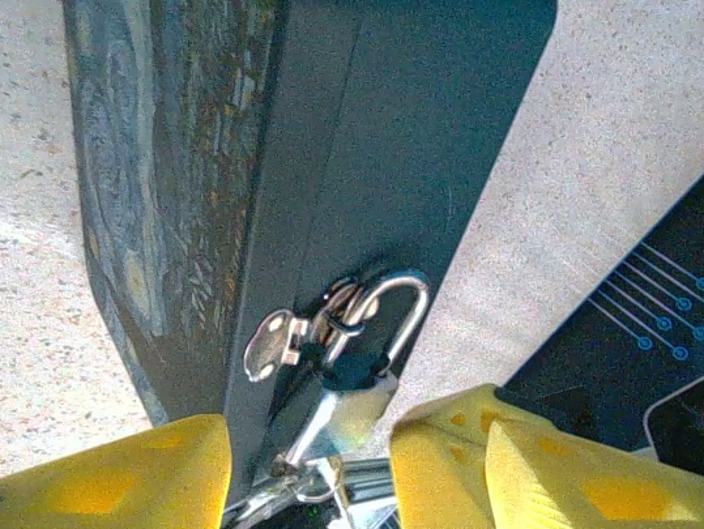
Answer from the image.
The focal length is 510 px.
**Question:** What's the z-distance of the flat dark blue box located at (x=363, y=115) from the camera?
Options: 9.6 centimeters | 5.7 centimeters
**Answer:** 9.6 centimeters

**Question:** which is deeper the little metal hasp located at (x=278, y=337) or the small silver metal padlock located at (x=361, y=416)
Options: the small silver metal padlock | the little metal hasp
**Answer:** the small silver metal padlock

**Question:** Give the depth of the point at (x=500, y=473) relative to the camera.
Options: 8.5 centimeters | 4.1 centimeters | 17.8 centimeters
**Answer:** 8.5 centimeters

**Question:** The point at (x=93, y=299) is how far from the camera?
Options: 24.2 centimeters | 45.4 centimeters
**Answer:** 24.2 centimeters

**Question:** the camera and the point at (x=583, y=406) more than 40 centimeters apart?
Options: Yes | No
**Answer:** No

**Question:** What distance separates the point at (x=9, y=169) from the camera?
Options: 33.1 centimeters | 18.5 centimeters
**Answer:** 18.5 centimeters

